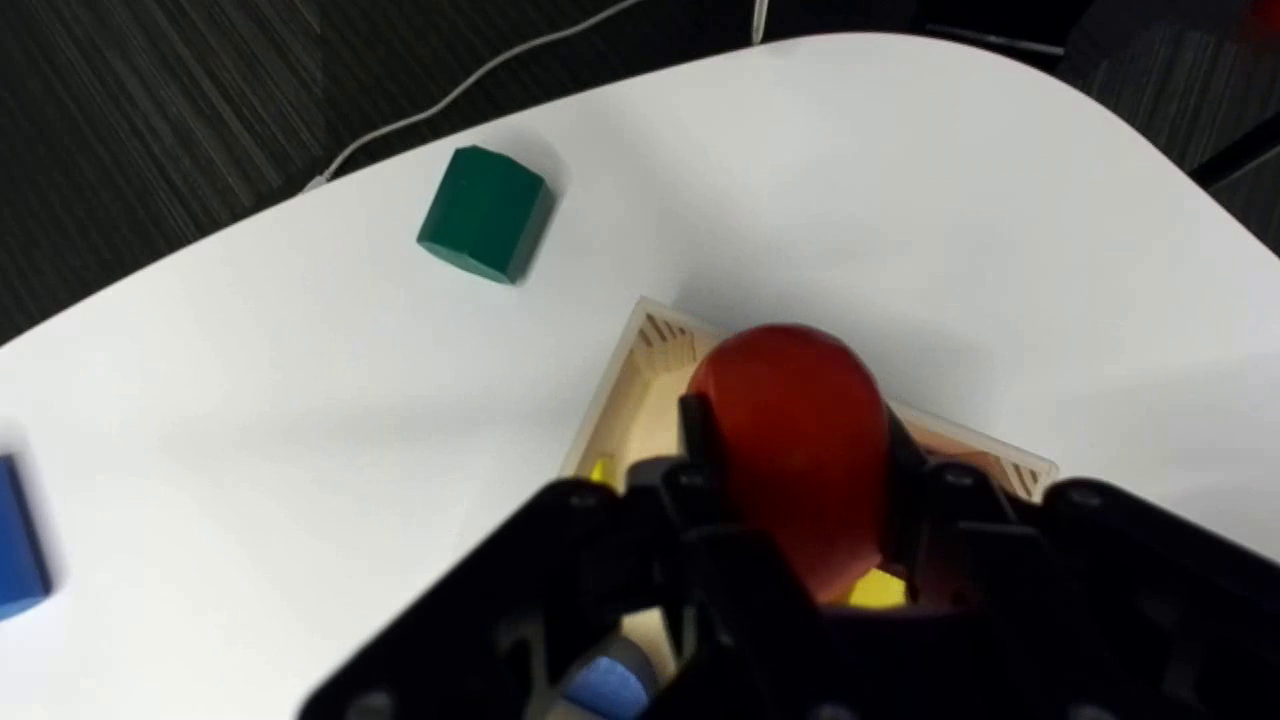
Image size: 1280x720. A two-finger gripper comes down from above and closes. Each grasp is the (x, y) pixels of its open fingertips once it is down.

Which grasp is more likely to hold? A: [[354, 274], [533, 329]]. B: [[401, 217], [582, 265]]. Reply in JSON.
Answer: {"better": "B", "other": "slips"}

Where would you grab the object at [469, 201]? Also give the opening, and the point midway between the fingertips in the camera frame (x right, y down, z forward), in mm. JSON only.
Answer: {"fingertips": [[402, 243], [592, 205]], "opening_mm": 77, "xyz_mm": [-59, -55, 288]}

